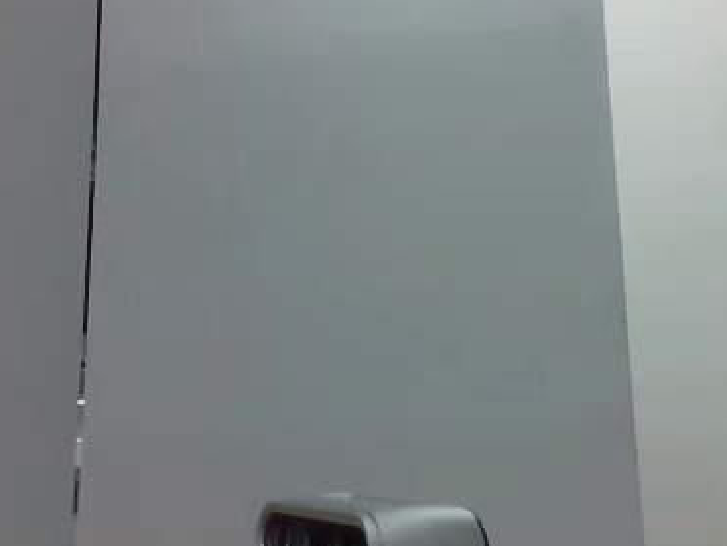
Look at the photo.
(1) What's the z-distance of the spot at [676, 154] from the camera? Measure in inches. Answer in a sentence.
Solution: From the viewpoint of this photo, the spot at [676, 154] is 100.3in away.
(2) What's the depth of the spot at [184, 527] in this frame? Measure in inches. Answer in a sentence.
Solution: From where the picture was taken, the spot at [184, 527] is about 33.2in away.
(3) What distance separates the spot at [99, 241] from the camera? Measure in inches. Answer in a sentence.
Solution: In camera coordinates, the spot at [99, 241] has a depth of 35.8in.
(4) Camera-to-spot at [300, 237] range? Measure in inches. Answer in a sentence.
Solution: The spot at [300, 237] has a depth from the camera of 34.2in.
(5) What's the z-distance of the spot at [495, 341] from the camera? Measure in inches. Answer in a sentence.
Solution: The camera is separated from the spot at [495, 341] by 32.2in.
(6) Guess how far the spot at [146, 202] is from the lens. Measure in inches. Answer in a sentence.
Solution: Seen from the camera, the spot at [146, 202] lies at a depth of 35.7in.
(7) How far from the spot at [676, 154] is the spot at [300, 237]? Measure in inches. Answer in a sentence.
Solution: Between the spot at [300, 237] and the spot at [676, 154], the distance is 72.1in.
